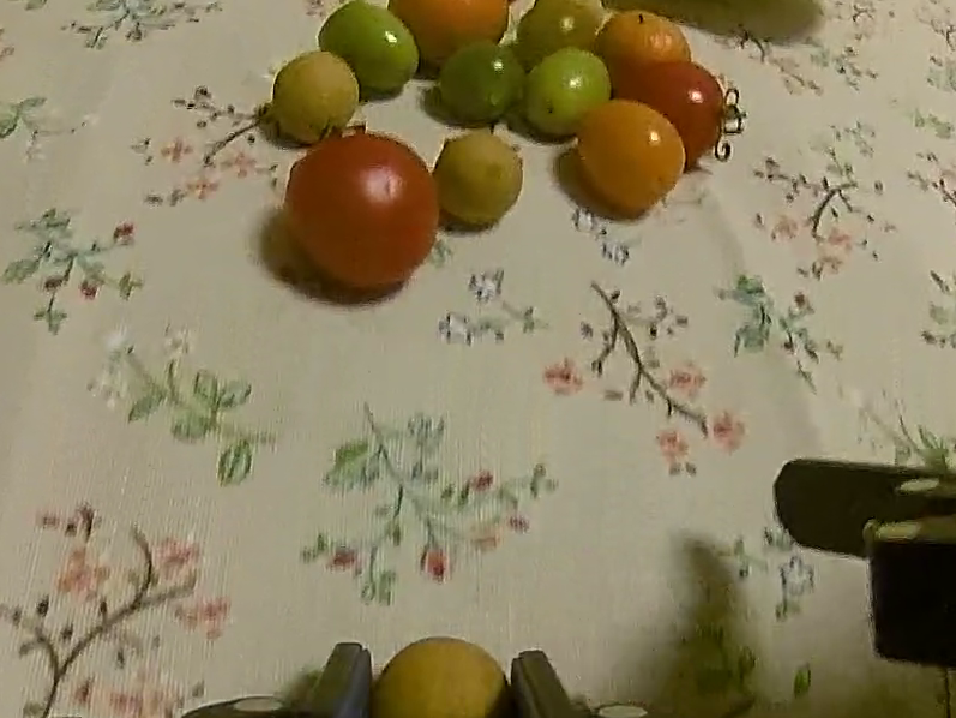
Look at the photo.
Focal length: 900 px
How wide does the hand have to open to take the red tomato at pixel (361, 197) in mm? 39 millimetres, roughly.
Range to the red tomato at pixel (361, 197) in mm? 207 millimetres from the camera.
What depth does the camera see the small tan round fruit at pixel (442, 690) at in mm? The depth is 136 millimetres.
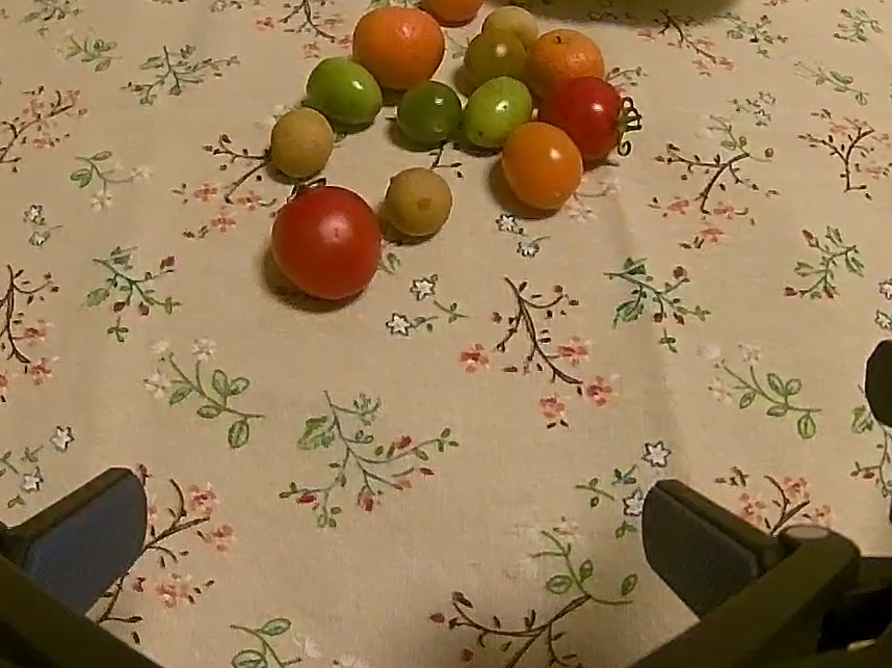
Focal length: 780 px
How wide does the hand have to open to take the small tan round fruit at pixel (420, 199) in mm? 24 millimetres, roughly.
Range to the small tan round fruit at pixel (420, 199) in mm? 284 millimetres from the camera.
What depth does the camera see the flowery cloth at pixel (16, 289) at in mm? The depth is 282 millimetres.
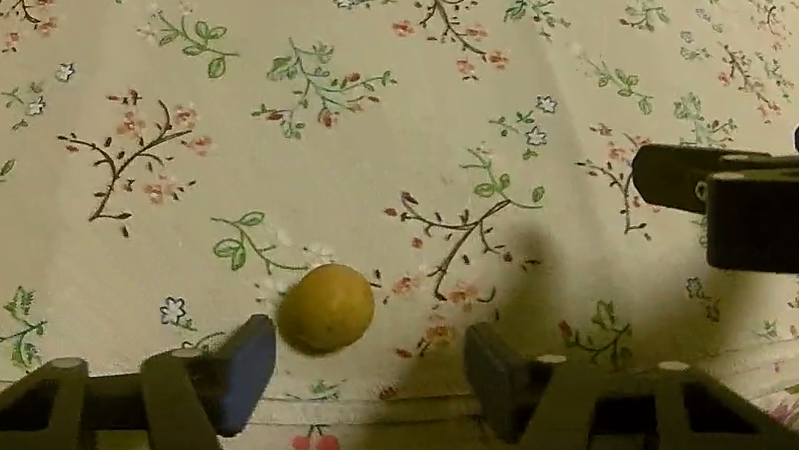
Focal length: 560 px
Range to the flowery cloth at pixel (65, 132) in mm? 179 millimetres from the camera.
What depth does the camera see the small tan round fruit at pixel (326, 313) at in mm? The depth is 157 millimetres.
